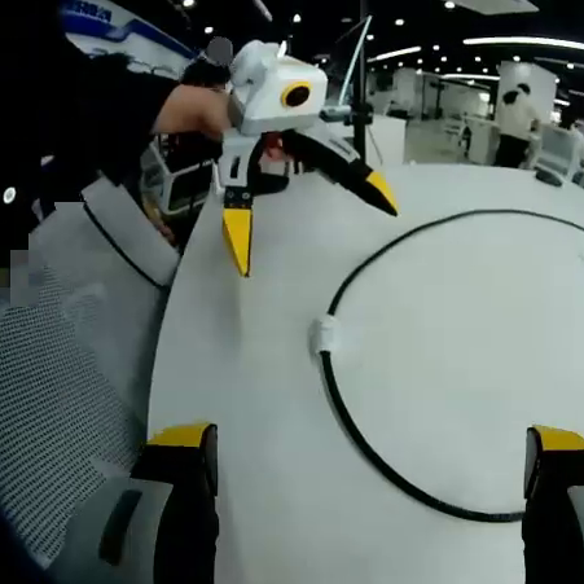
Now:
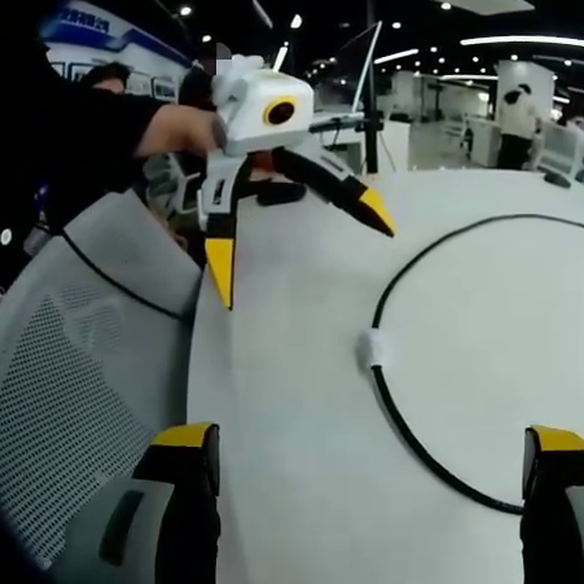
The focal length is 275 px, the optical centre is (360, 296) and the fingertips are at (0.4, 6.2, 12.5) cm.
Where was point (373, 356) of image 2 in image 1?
[322, 341]
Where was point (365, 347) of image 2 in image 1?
[316, 333]
